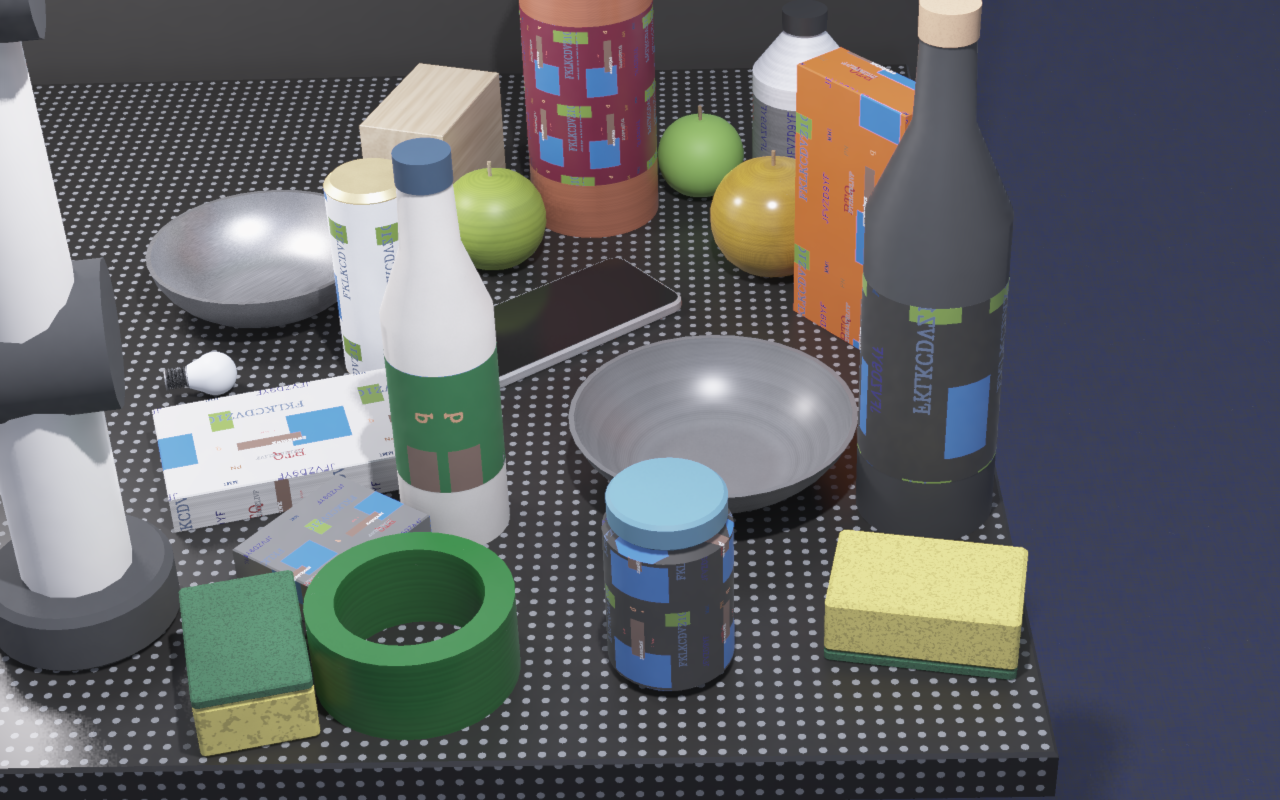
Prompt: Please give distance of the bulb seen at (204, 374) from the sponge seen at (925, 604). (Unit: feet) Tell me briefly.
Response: About 1.6 ft, straight-line.

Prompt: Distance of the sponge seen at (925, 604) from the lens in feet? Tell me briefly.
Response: 3.6 ft or so.

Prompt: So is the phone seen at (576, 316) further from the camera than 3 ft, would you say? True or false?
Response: True.

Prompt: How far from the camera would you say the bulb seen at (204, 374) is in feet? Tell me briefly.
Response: I'd estimate 4.3 ft.

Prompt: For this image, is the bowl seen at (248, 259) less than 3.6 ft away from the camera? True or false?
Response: False.

